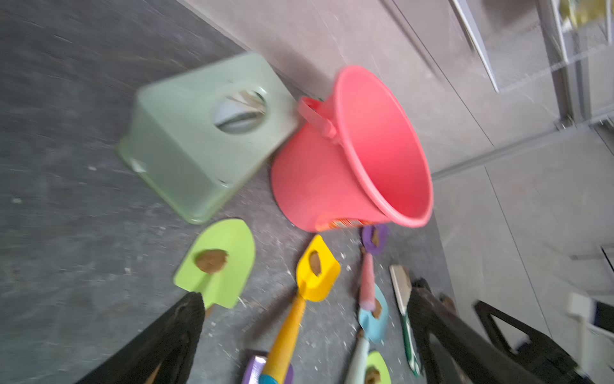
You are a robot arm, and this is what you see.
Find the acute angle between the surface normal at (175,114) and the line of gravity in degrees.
Approximately 5 deg

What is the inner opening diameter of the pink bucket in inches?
Approximately 7.8 inches

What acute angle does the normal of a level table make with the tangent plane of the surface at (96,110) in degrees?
Approximately 90 deg

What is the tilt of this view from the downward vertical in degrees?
Approximately 45 deg

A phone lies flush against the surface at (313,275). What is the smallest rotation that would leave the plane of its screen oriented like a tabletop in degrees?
Approximately 9 deg

